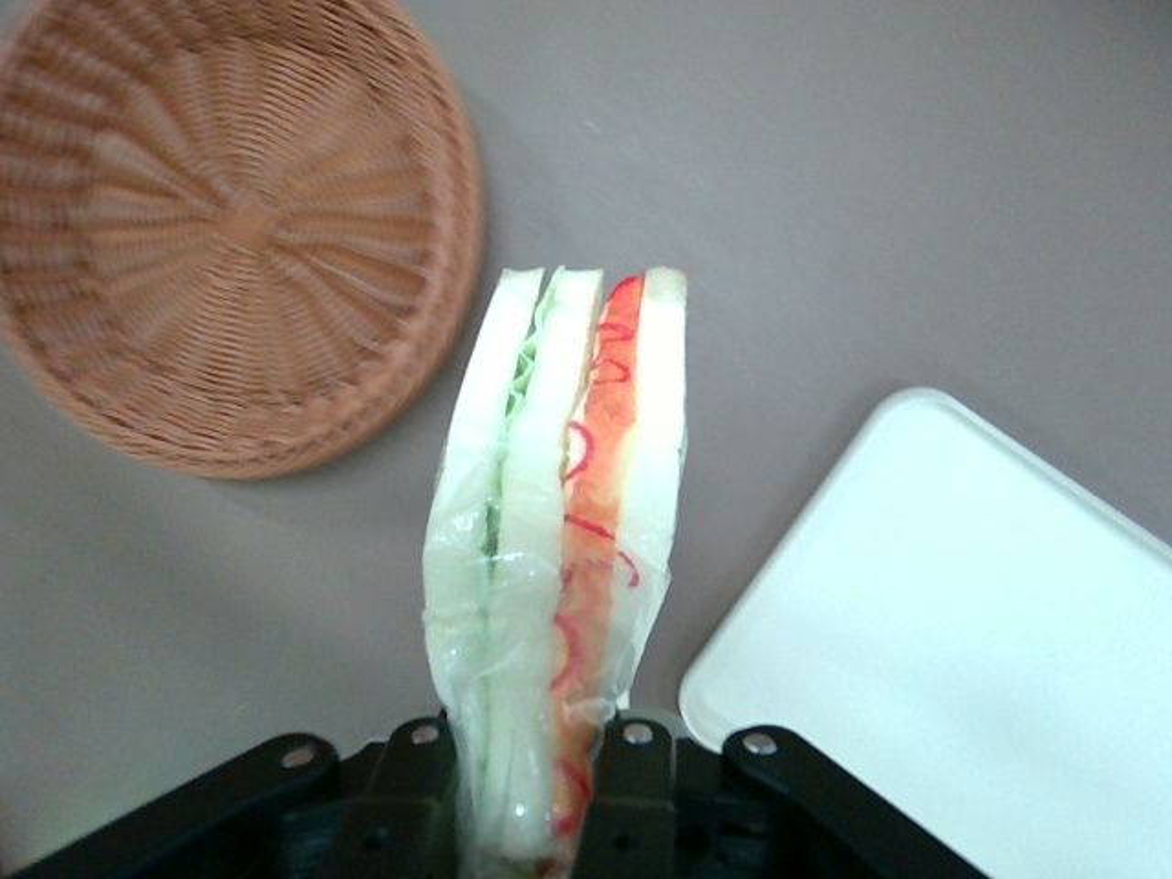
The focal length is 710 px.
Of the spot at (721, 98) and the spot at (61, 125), the spot at (721, 98) is lower.
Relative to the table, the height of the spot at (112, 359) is 2.3 cm.
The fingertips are 28.5 cm off the table.
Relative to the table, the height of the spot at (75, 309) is 2.2 cm.
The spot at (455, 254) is 5.4 cm above the table.
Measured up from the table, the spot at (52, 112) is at 2.8 cm.
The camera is 44.1 cm above the table.
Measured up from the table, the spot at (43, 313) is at 3.6 cm.
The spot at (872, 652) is 0.0 cm above the table.
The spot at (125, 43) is 2.4 cm above the table.
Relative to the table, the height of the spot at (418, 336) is 4.9 cm.
